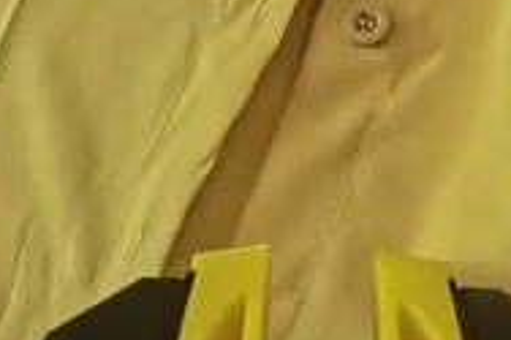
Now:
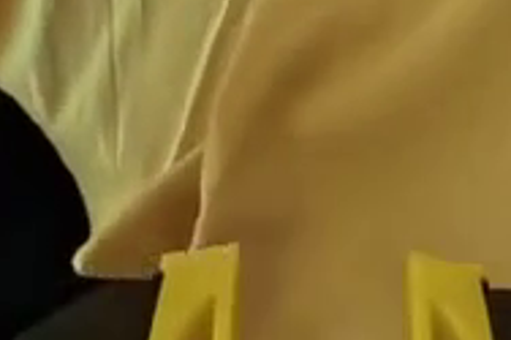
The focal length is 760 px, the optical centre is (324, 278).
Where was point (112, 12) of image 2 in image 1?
out of view
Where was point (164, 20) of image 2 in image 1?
out of view
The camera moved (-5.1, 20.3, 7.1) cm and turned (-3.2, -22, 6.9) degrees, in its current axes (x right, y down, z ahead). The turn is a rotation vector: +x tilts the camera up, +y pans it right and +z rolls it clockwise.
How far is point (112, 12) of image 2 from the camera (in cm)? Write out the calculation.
In image 1: out of view, so can't triangulate
Depth by eye: about 34.5 cm
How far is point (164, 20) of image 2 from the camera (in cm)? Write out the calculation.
In image 1: out of view, so can't triangulate
Depth by eye: about 32.3 cm
